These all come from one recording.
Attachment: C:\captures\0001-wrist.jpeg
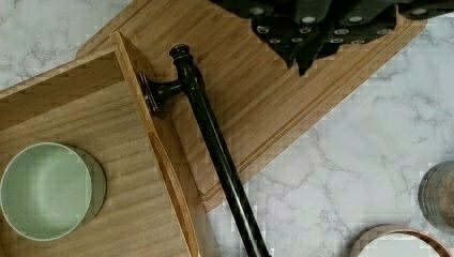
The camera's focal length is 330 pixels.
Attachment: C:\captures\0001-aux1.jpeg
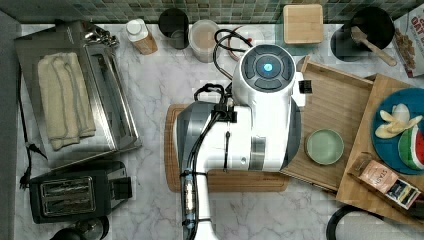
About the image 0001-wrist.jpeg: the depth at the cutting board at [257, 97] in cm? approx. 44.2 cm
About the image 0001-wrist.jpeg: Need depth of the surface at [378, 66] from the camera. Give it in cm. approx. 44.6 cm
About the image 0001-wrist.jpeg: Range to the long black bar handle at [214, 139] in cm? approx. 36.5 cm
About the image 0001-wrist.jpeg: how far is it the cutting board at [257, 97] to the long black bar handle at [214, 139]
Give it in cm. approx. 10.9 cm
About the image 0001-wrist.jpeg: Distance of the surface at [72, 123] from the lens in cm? approx. 43.9 cm
